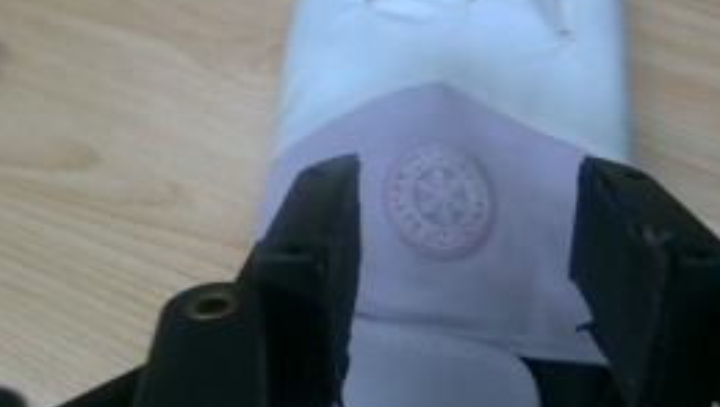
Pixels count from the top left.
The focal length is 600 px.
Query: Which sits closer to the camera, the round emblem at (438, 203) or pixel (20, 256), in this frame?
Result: The round emblem at (438, 203)
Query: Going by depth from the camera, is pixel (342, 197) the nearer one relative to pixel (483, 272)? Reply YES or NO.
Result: YES
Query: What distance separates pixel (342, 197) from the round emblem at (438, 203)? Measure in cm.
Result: 6.1 cm
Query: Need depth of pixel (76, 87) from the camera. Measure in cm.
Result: 22.7 cm
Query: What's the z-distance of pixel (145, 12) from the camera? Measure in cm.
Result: 23.7 cm
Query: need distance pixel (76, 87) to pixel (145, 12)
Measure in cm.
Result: 3.9 cm
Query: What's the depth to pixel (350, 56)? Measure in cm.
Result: 17.1 cm
